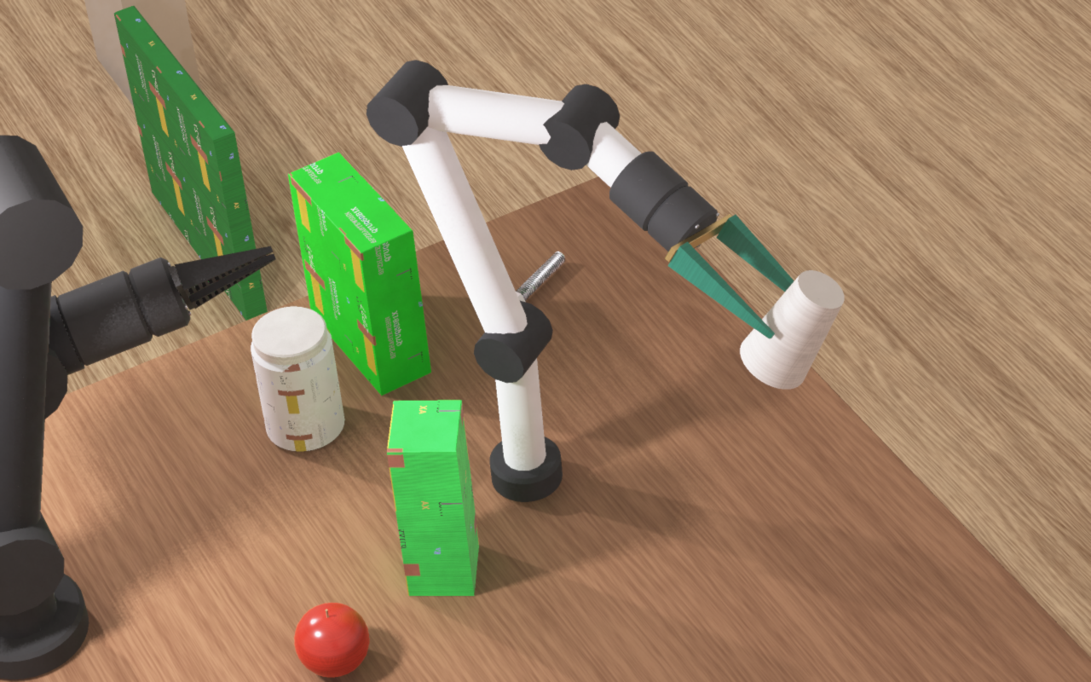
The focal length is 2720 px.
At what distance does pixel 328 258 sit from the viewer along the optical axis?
297.7cm

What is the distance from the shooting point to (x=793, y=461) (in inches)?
114.12

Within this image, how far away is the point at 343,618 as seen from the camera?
2.688 m

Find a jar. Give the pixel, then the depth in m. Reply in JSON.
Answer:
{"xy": [297, 378], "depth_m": 2.878}

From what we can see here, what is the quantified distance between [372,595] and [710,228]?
54.0 cm

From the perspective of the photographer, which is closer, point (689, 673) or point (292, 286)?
point (689, 673)

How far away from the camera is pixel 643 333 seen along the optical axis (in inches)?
120.53

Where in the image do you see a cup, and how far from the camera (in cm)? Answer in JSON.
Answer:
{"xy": [793, 331], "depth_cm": 252.1}

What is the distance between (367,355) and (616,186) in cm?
51.7

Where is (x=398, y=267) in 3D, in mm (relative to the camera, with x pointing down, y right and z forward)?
(-79, -158, 2915)

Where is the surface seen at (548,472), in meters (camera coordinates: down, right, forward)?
(0.139, 0.003, 2.864)

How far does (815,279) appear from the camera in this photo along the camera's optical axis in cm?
252.5

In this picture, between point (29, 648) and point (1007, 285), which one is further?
point (1007, 285)

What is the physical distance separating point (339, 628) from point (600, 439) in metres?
0.411

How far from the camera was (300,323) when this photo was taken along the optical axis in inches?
114.01

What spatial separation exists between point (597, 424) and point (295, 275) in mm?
1542

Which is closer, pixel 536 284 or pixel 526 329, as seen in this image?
pixel 526 329

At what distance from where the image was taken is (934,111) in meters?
4.622

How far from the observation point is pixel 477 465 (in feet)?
9.597
